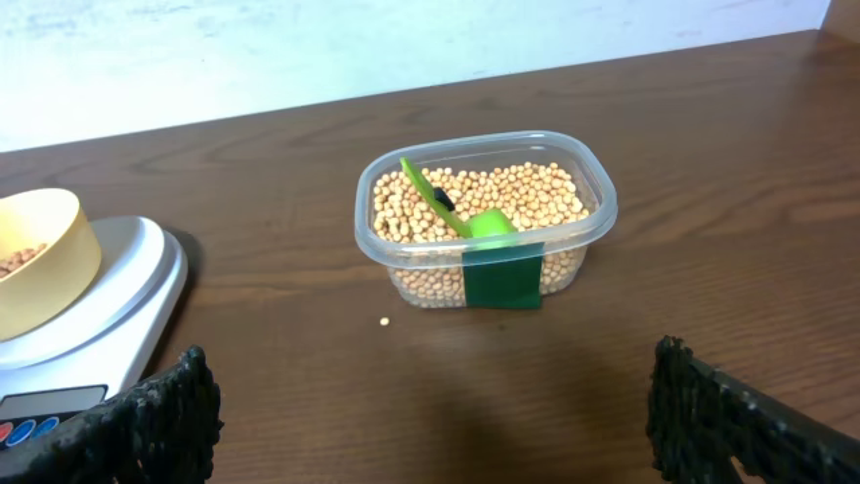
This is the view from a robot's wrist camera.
[request] Quick one: fingertip distance to the loose bean near column 386, row 320? Roughly is fine.
[reply] 204 mm
[request] what depth is the tub near column 503, row 274 at
Roughly is fine.
[reply] 259 mm
[request] aim check on the tub near column 503, row 274, tolerance 41 mm
[reply] no
